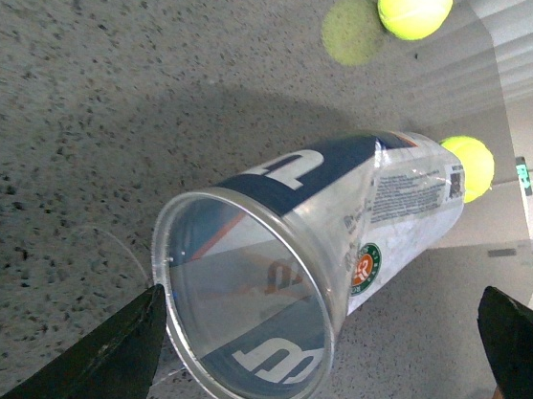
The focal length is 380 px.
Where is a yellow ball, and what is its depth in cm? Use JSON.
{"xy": [412, 11], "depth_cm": 34.1}
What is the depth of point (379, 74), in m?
0.35
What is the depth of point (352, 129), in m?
0.29
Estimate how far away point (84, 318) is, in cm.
11.8
